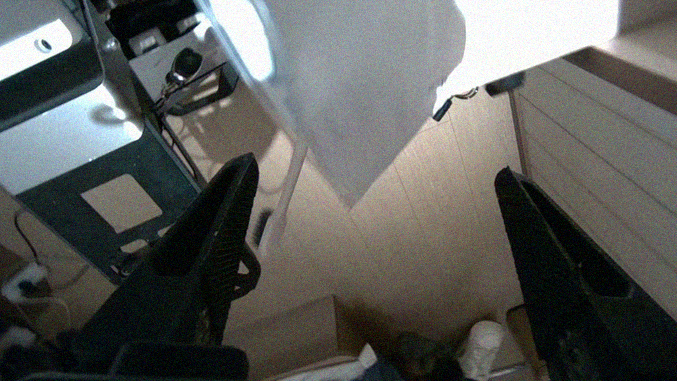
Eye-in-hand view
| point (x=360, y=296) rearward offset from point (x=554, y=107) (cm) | 73 |
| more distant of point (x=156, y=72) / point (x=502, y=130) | point (x=502, y=130) |
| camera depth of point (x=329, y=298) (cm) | 156 |
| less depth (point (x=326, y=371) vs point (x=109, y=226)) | point (x=109, y=226) |
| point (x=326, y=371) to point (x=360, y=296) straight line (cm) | 42 |
